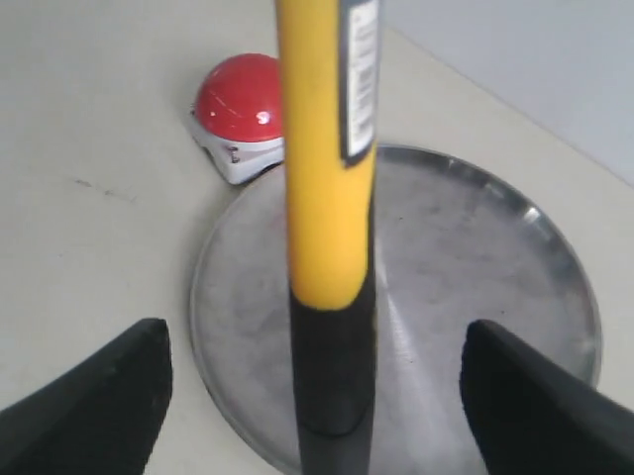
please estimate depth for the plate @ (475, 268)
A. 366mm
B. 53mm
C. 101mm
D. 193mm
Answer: A
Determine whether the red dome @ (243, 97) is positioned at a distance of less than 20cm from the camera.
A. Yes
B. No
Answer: B
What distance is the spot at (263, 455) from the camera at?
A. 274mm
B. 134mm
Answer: A
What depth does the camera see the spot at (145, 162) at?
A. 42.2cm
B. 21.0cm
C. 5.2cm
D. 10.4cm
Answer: A
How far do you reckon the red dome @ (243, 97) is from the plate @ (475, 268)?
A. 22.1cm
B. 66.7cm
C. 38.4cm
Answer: A
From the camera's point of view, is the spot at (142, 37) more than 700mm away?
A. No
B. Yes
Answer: A
